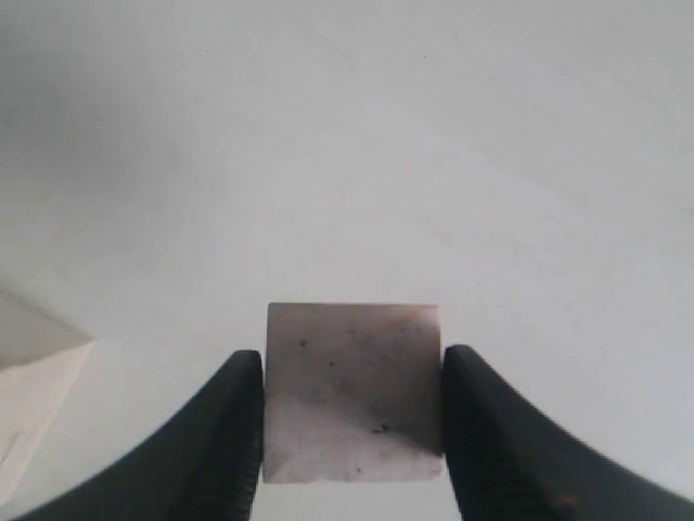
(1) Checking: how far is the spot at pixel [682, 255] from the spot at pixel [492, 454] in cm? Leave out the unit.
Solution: 20.7
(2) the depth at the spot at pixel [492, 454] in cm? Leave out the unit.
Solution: 8.2
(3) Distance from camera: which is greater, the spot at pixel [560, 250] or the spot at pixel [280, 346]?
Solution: spot at pixel [560, 250]
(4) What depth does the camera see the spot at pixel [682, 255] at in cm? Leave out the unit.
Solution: 24.2
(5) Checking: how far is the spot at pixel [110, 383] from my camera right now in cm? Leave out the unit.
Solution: 23.1
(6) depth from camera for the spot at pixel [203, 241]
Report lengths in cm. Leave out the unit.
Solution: 23.3
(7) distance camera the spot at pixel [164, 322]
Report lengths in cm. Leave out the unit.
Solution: 23.2
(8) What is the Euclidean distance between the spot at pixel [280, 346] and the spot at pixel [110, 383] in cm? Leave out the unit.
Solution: 15.4
